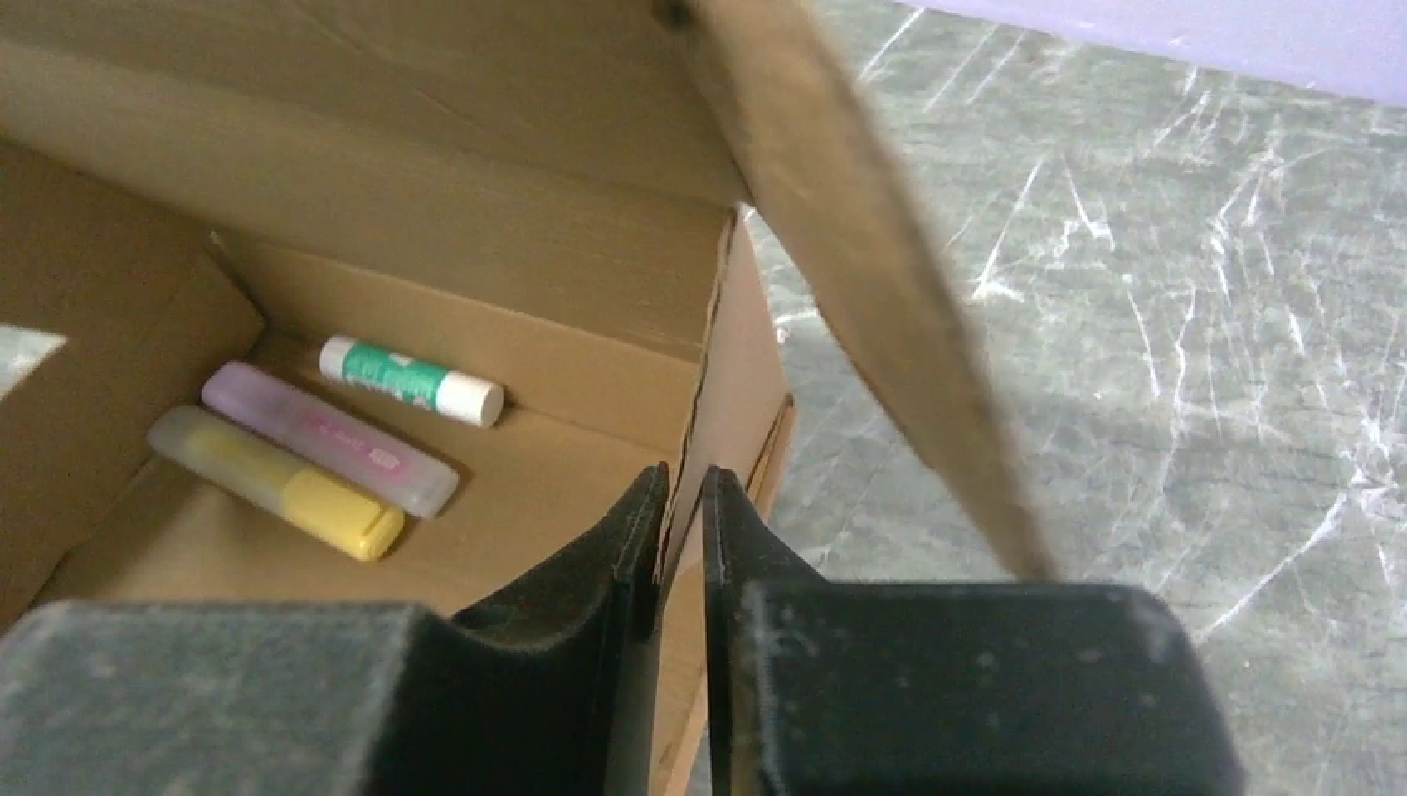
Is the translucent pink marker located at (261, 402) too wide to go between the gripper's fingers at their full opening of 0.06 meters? Nope.
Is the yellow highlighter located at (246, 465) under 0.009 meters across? Nope.
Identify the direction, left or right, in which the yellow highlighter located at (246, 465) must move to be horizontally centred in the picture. Right.
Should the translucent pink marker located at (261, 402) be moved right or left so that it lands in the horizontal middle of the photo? Right.
